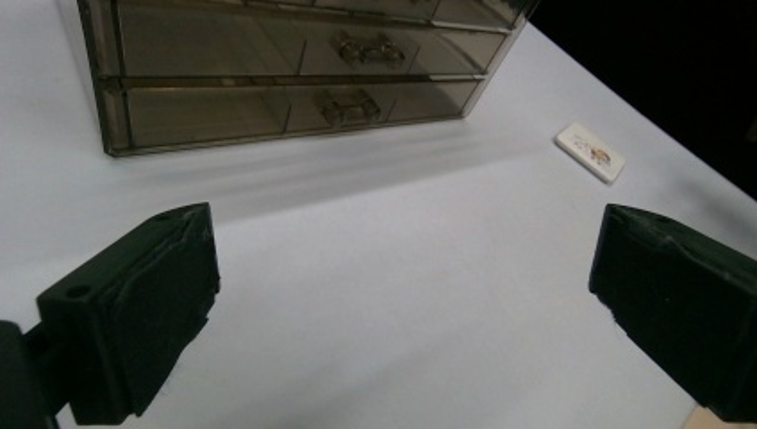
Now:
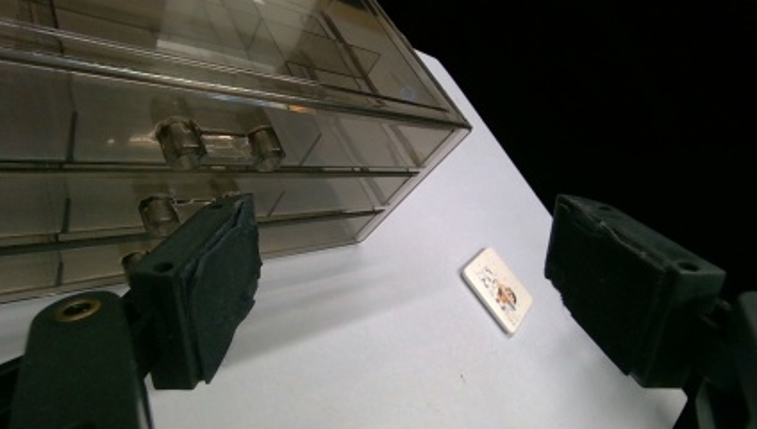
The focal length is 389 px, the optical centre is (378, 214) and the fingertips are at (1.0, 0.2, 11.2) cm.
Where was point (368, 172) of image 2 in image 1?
[473, 31]
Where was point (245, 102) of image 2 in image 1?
out of view
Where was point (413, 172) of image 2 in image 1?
[506, 33]
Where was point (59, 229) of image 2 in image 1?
[293, 72]
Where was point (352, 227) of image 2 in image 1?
[459, 99]
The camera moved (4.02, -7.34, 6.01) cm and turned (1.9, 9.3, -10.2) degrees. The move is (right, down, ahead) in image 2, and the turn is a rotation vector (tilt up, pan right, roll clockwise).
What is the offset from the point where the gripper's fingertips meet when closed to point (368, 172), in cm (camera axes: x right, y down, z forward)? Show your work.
Match in image 1: (473, 31)
Lens distortion: small
Without the rotation = (473, 31) rotated by (-1.9, -9.3, 10.2) degrees = (436, 65)
Disparity in y = 65 - 172 = -107 px
Pixels from centre = 65 - 214 = -149 px
Depth = (focal length * move down - pixels from centre * move ahead) / disparity = (389 * (-7.34) - (-149) * 6.01) / (-107) = (-2855.26 - (-895.49)) / (-107) = -1959.77 / (-107) = 18.3 cm
Right of the camera = (x - centre x) * depth / focal length = (368 - 378) * 18.3 / 389 = -0.5 cm
Down from the camera = (y - centre y) * depth / focal length = (172 - 214) * 18.3 / 389 = -2.0 cm
From the fingertips = (right, down, depth) - fingertips = (-0.5, -2.0, 18.3) - (1.0, 0.2, 11.2) = (-1.5, -2.2, 7.1) cm
Between the fingers? no
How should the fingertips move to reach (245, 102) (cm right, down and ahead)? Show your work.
Match in image 1: out of view, so can't triangulate
Estimated depth: about 10.9 cm
Right of the camera = (x - centre x) * depth / focal length = (245 - 378) * 10.9 / 389 = -3.7 cm
Down from the camera = (y - centre y) * depth / focal length = (102 - 214) * 10.9 / 389 = -3.1 cm
From the fingertips = (right, down, depth) - fingertips = (-3.7, -3.1, 10.9) - (1.0, 0.2, 11.2) = (-4.7, -3.3, -0.3) cm
Between the fingers? no
